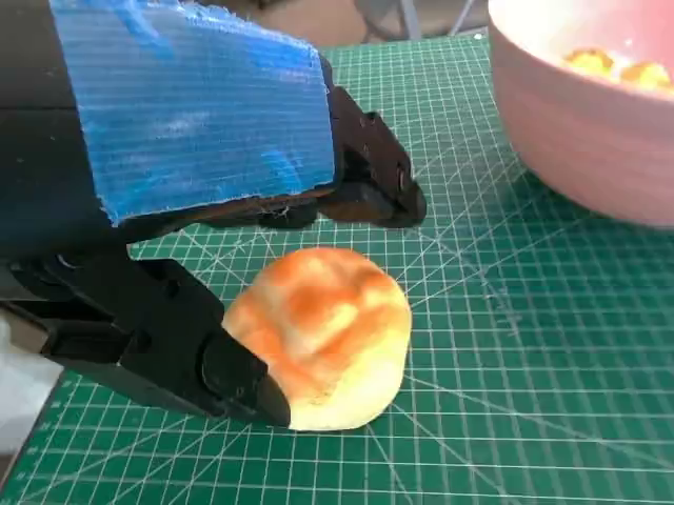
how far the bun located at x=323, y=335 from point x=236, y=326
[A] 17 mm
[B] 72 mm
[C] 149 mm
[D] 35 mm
D
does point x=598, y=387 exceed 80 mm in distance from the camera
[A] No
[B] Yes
B
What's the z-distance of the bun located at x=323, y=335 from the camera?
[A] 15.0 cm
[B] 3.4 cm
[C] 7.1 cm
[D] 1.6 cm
A
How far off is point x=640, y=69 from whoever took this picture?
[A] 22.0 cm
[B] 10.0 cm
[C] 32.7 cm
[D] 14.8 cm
A
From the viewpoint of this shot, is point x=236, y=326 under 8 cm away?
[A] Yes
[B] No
B
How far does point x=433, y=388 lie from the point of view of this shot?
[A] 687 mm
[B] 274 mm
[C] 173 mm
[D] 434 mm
C
